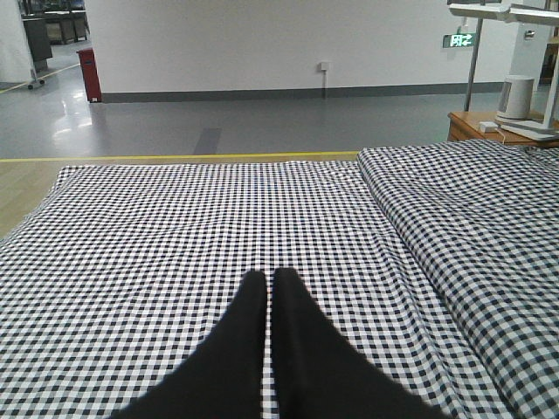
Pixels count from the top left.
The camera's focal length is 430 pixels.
Tell me the distance between the camera and the point at (276, 128). Answer in a sentence.
The camera depth at the point at (276, 128) is 355.2 cm.

which is nearer, the point at (113, 391) or the point at (222, 209)
Answer in a sentence.
The nearer to the camera, of the point at (113, 391) and the point at (222, 209), is the point at (113, 391).

Tell me the distance from the viewpoint to the point at (134, 384). Answer in a sentence.
Measured from the camera, the point at (134, 384) is 64.9 cm away.

depth from camera for the point at (373, 30)
Answer in a sentence.
The picture puts the point at (373, 30) at a depth of 415.1 cm.

What's the straight distance from the point at (27, 160) over to the point at (113, 391)? Answer in a sentence.
The point at (27, 160) and the point at (113, 391) are 284.7 cm apart.

